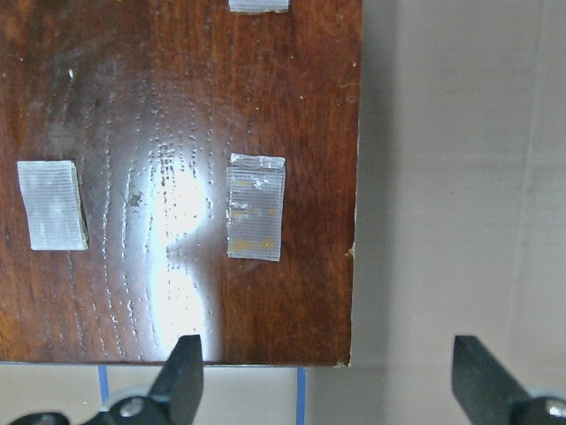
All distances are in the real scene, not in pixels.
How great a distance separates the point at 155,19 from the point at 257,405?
0.427 meters

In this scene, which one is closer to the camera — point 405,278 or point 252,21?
point 252,21

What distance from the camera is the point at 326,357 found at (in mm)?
252

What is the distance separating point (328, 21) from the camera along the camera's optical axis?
21.4 centimetres

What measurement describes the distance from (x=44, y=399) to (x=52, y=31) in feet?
1.473

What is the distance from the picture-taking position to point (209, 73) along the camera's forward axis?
0.220 m

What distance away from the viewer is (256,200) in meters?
0.233

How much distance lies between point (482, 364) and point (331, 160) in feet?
0.435

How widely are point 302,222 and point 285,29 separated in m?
0.104

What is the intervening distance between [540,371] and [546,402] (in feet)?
1.518

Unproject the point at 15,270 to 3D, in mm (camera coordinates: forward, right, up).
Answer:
(244, -161, -34)

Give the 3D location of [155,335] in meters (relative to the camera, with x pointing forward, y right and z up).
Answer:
(0.251, -0.080, -0.074)

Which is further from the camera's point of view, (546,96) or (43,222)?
(546,96)

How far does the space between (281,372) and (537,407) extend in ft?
1.329

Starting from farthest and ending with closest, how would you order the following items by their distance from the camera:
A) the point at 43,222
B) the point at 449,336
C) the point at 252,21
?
the point at 449,336 → the point at 43,222 → the point at 252,21

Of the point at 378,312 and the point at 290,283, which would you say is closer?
the point at 290,283

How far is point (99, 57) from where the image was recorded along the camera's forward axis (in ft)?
0.721

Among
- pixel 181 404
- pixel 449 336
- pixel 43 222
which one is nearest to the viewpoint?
pixel 181 404

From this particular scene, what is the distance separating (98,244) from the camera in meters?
0.240

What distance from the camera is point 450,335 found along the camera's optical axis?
46.5cm

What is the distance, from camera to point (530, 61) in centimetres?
40.7

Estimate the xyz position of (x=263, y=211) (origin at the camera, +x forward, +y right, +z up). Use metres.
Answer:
(0.234, -0.012, 0.002)

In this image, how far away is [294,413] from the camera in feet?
1.597
